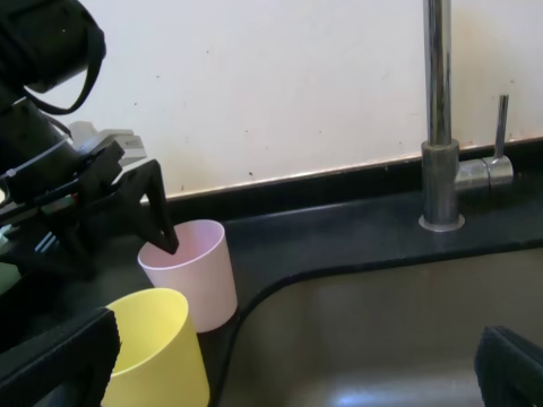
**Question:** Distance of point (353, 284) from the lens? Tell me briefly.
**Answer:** In this image, the depth of point (353, 284) is roughly 38.3 centimeters.

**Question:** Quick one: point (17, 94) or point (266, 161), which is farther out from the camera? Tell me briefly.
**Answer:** Seen from the camera, of point (266, 161) and point (17, 94) the further one is point (266, 161).

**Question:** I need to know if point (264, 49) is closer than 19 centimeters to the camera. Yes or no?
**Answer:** No.

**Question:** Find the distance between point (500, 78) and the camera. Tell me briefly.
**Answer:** Seen from the camera, point (500, 78) lies at a depth of 44.4 centimeters.

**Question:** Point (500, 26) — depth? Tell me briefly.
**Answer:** From the lens, point (500, 26) is about 42.2 centimeters away.

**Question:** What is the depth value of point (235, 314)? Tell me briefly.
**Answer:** The depth of point (235, 314) is 35.3 centimeters.

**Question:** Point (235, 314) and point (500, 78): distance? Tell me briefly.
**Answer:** From point (235, 314) to point (500, 78) it is 42.4 centimeters.

